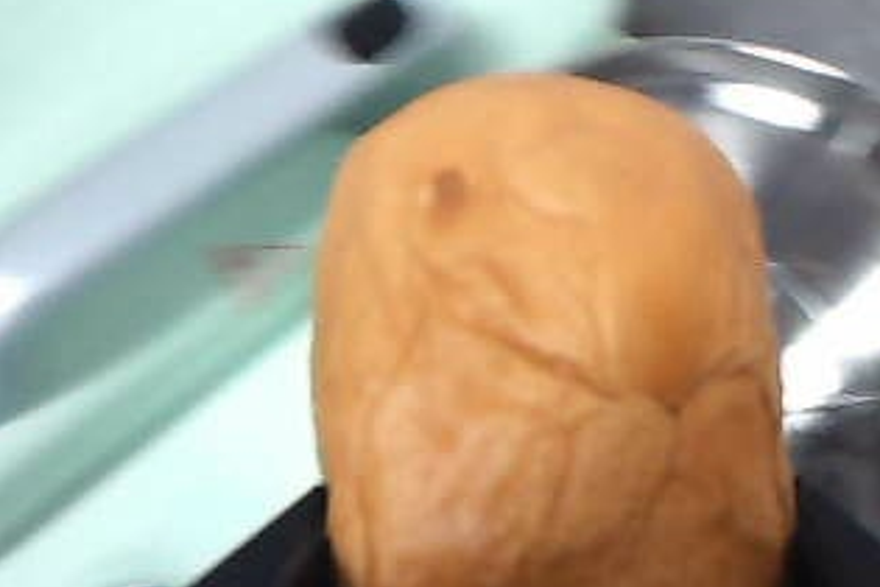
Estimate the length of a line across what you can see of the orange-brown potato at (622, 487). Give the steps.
Physical span ≈ 3.8 cm
Endpoints: (331, 502), (788, 479)
Span in pixels = √((788 − 331)² + (502 − 479)²) = 458 px
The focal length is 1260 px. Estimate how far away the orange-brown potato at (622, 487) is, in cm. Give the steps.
Distance = focal length × physical span ÷ span in pixels = 1260 × 3.8 ÷ 458 = 10.5 cm
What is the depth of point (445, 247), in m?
0.10
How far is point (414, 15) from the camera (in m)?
0.29
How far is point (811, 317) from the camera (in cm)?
29.6
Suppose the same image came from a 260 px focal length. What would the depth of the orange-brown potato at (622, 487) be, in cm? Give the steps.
Distance = focal length × physical span ÷ span in pixels = 260 × 3.8 ÷ 458 = 2.2 cm
